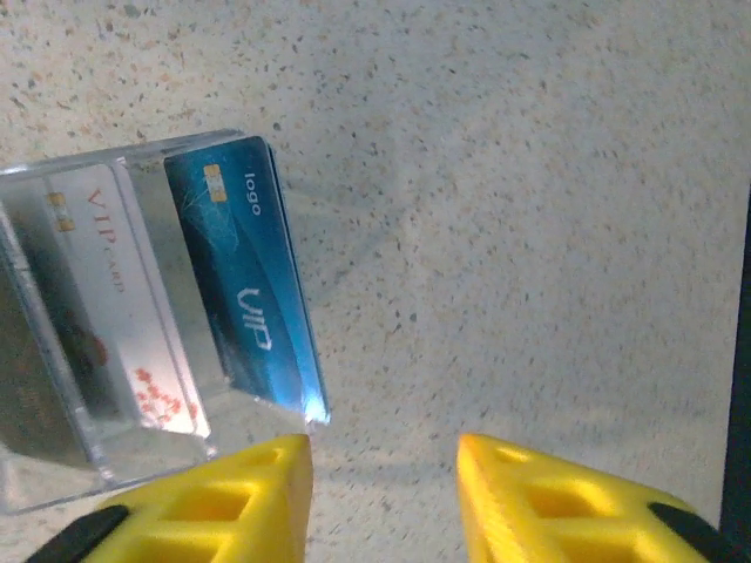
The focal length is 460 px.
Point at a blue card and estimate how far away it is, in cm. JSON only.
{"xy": [242, 276], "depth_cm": 14.3}
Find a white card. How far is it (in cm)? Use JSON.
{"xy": [129, 305], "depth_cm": 13.8}
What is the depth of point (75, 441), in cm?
14.6
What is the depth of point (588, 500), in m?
0.068
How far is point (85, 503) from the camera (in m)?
0.195
